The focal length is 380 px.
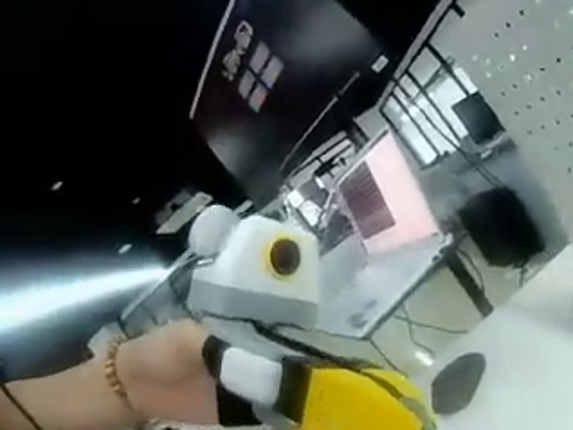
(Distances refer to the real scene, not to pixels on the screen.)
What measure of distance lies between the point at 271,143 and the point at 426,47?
5294mm

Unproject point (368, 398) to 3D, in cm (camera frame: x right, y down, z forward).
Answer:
(2.9, 6.7, 12.6)

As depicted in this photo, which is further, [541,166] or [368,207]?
[368,207]

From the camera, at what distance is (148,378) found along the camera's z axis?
24.7 centimetres

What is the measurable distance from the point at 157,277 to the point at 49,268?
1892 millimetres

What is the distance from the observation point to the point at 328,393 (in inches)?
5.38

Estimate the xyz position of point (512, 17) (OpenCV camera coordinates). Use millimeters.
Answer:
(185, -195, 268)

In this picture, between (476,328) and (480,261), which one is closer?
(476,328)

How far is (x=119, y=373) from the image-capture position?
0.838ft

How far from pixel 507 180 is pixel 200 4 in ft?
8.412

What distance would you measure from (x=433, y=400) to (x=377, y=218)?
501 mm

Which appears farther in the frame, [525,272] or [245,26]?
[525,272]

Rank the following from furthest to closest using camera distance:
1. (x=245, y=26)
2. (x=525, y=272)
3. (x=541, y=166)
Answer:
1. (x=525, y=272)
2. (x=245, y=26)
3. (x=541, y=166)

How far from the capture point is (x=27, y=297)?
370.0cm

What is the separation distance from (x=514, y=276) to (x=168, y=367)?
2799mm

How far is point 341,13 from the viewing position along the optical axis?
0.540 meters

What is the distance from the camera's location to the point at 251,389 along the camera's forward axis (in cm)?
15.6

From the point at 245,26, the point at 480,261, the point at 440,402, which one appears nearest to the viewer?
the point at 440,402

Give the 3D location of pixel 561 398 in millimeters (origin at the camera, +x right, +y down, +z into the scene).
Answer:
(269, 169, 271)

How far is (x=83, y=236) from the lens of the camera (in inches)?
174.41

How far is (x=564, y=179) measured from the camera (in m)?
0.332

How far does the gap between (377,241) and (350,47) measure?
489mm

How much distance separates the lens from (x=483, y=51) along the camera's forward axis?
1.109 ft
